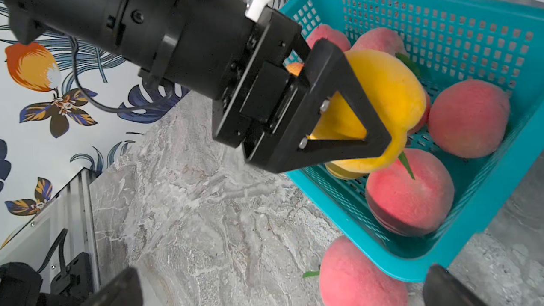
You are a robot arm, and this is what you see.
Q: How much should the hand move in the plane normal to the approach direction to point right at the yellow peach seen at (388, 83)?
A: It needs 6.8 cm to the right and 2.3 cm up.
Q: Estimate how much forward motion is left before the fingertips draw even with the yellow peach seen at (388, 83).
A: 12.0 cm or so.
